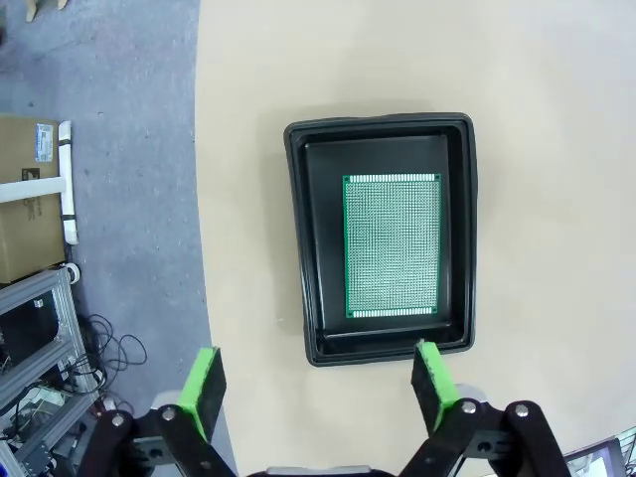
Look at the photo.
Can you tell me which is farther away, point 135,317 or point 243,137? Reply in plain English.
Looks like point 135,317.
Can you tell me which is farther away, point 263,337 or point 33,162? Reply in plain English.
Looks like point 33,162.
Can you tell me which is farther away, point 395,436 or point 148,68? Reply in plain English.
Looks like point 148,68.
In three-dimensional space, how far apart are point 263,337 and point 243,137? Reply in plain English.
roughly 6.8 inches
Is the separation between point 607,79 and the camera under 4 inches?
no
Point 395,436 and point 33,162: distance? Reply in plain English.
Close to 54.5 inches.
